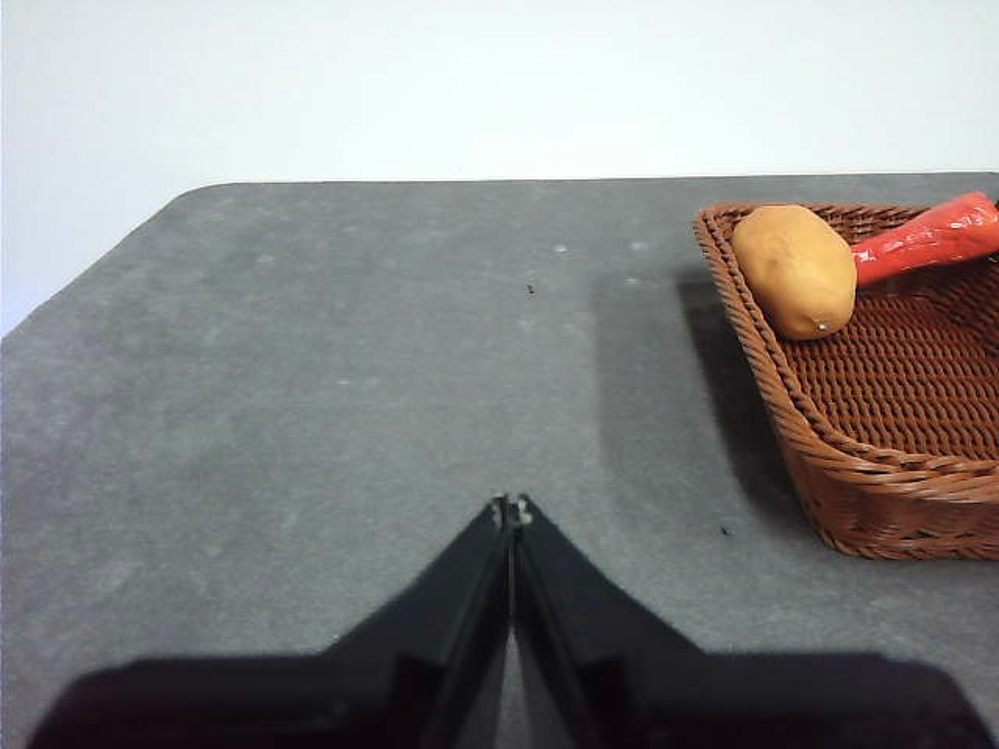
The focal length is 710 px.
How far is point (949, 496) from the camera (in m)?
0.23
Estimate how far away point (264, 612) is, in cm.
26.4
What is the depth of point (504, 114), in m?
0.70
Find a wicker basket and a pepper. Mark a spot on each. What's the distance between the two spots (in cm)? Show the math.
Wicker basket: pixel (882, 406), depth: about 35.8 cm
Pepper: pixel (959, 230), depth: about 41.9 cm
Gap in the image plane: about 12.7 cm
Depth gap = 41.9 - 35.8 = 6.1 cm
Distance = sqrt(gap in the image plane^2 + depth gap^2) = sqrt(12.7^2 + 6.1^2) = 14.1 cm
